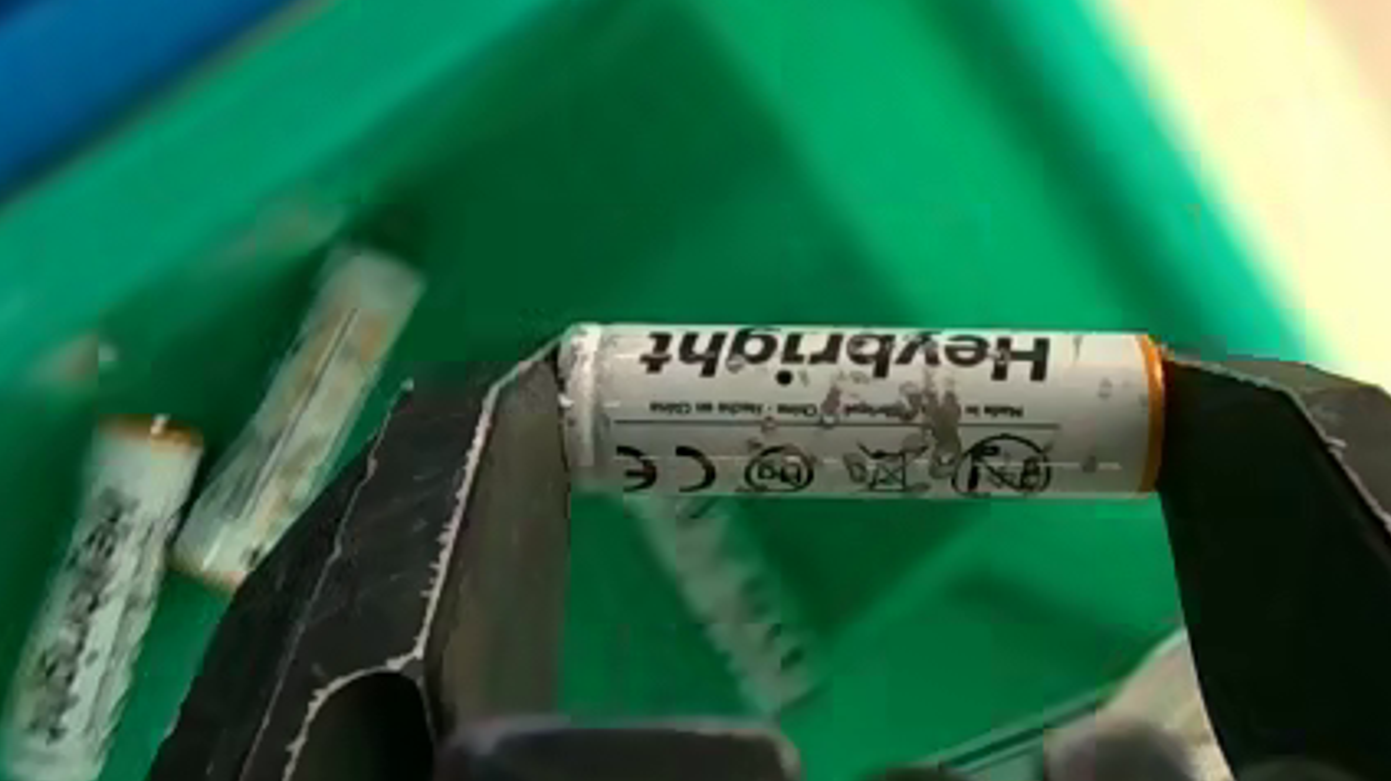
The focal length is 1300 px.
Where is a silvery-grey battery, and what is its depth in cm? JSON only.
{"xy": [674, 411], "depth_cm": 10.3}
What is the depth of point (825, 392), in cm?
10.3
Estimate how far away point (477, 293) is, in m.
0.19
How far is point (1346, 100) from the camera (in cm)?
18.4
